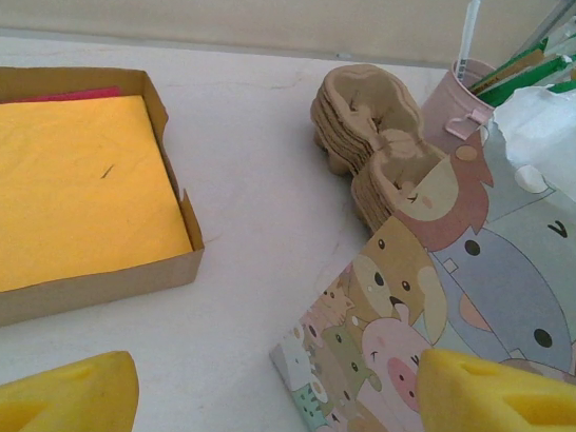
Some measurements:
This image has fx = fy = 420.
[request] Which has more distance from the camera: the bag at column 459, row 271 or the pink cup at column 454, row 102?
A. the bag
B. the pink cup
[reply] B
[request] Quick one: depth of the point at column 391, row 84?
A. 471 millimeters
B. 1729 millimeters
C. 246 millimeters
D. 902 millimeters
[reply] A
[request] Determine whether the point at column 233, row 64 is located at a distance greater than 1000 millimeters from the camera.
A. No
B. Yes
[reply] A
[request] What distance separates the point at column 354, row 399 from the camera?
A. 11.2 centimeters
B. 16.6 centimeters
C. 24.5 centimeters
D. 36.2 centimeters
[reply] C
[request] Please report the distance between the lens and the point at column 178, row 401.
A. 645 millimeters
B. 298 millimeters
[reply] B
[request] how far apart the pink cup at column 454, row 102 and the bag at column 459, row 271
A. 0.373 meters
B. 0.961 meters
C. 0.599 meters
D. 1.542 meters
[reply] A
